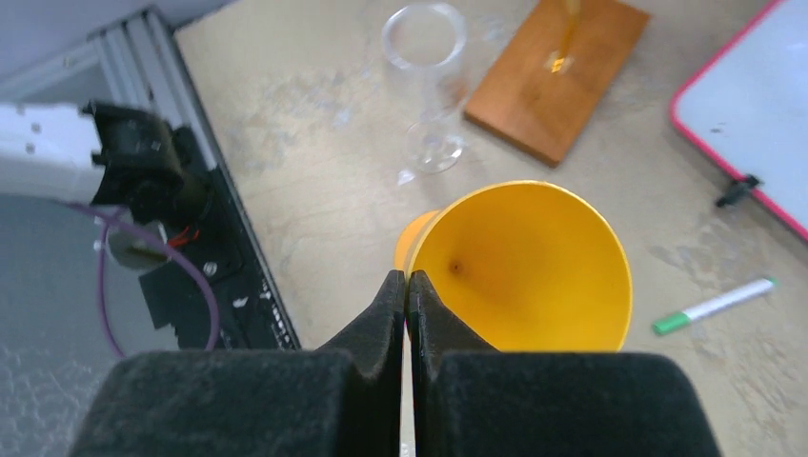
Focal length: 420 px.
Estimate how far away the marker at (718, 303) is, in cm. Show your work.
Actual size ≈ 12.5 cm
Edges: (653, 330), (775, 280)
Size in the image = √((775 − 653)² + (330 − 280)²) = 132 px
Distance from the camera = focal length × actual size ÷ size in the image = 420 × 12.5 ÷ 132 = 39.8 cm
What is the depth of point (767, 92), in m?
0.365
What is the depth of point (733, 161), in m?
0.395
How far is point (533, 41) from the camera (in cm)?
46.7
